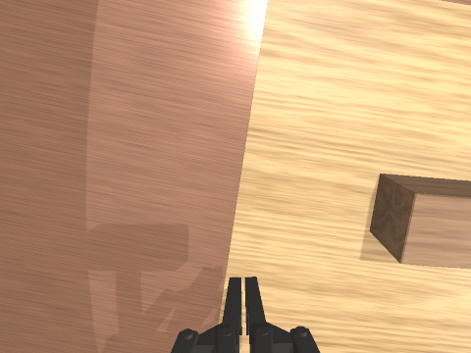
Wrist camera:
The block: lateral and vertical shift needed to align the TCP?
A: 14.6 cm right / 1.8 cm up B: 14.6 cm left / 1.8 cm up
A

In the image from the wrist camera, what shift lines the gripper up on the spot at <271, 163>?
A: 2.4 cm left / 5.0 cm up B: 2.4 cm right / 5.0 cm up C: 2.4 cm left / 5.0 cm down D: 2.4 cm right / 5.0 cm down
B

The spot at <389, 169> is how far from the camera?
A: 27.2 cm B: 15.6 cm
A

How should I move, left or right, to get my gripper in line with the spot at <343, 147>?
A: right B: left
A

How far must the jaws travel forward to reach the level of the block?
A: 4.4 cm B: 2.5 cm
A

left/right + up/down from the tool axis to the spot at <389, 169>
A: 11.9 cm left / 4.5 cm down B: 11.9 cm left / 4.5 cm up C: 11.9 cm right / 4.5 cm down D: 11.9 cm right / 4.5 cm up
D

